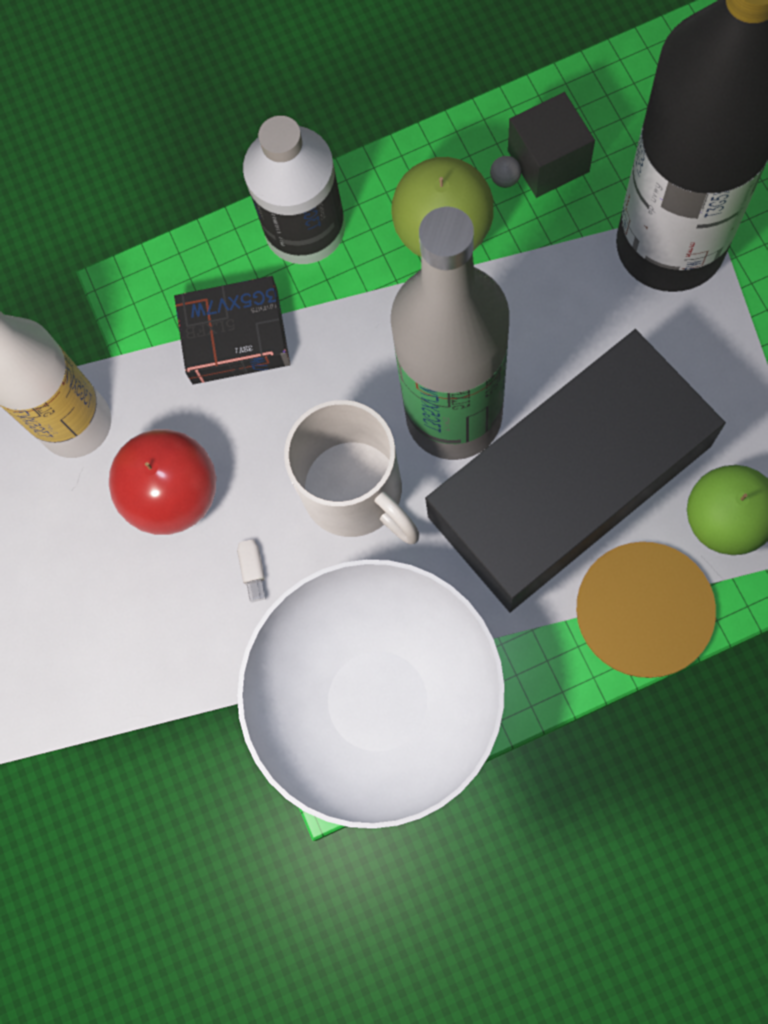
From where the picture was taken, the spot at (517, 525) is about 872 mm away.
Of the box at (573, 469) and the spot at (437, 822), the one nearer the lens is the box at (573, 469).
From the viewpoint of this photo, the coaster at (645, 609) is 906 mm away.
